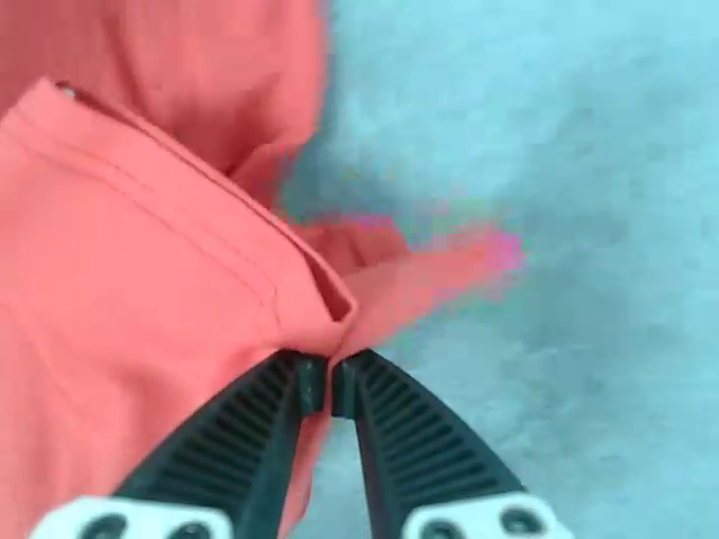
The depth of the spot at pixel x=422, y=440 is 9.5 centimeters.
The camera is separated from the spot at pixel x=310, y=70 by 17.7 centimeters.
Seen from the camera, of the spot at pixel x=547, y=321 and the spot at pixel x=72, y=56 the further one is the spot at pixel x=547, y=321.
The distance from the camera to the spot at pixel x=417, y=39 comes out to 19.1 centimeters.
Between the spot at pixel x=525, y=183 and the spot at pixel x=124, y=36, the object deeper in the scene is the spot at pixel x=525, y=183.
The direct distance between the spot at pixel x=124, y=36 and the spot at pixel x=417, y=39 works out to 10.3 centimeters.
